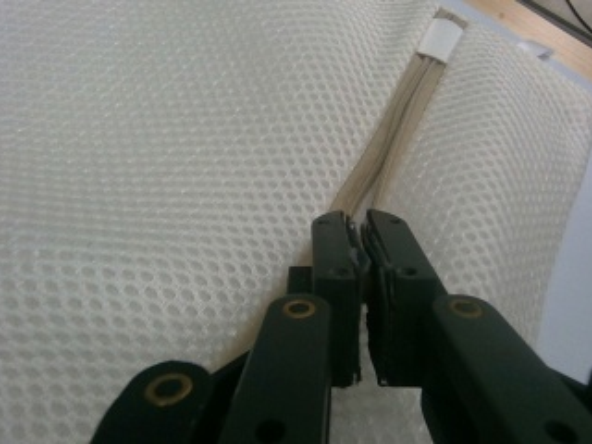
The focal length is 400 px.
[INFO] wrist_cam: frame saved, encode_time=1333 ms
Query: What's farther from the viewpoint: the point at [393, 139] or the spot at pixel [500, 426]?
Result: point at [393, 139]
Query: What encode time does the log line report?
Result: 1333 ms
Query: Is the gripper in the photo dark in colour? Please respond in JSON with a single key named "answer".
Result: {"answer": "yes"}
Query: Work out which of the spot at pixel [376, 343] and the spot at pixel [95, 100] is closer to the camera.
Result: spot at pixel [376, 343]
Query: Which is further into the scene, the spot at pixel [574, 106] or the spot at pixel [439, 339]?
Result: spot at pixel [574, 106]
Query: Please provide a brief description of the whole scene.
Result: A dark two-fingered gripper reaches in from the bottom of the view over a white mesh material. A narrow beige strip, with a white band near its far end, extends from the gripper's fingertips toward the upper right. A wood-toned surface is partly visible in the top right corner.
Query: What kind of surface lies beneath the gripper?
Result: The gripper is above a white mesh fabric with a pattern of small holes.
